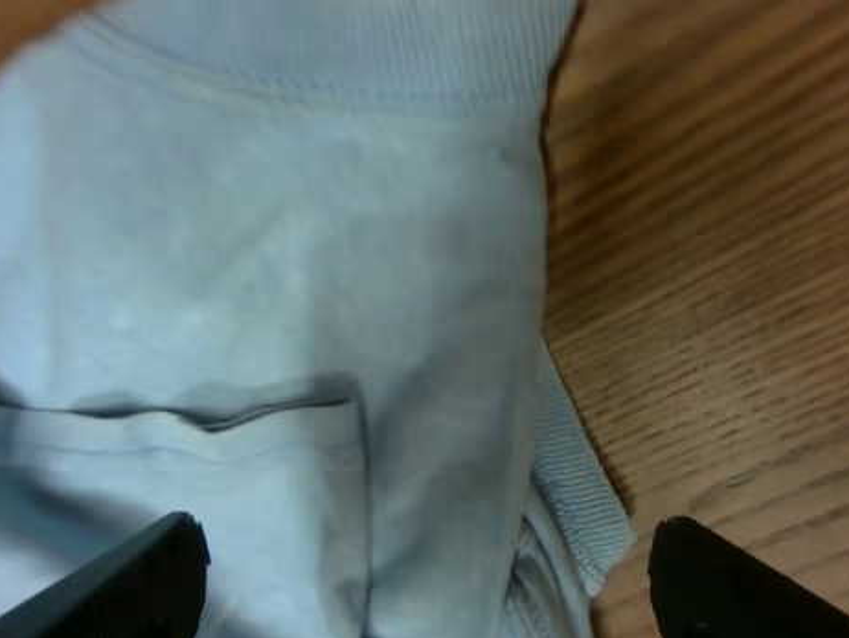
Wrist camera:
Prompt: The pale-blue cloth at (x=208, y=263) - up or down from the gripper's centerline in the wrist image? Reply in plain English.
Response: Camera frame says up.

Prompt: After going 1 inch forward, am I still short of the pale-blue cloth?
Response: Yes

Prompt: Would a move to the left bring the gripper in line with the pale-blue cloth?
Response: Yes

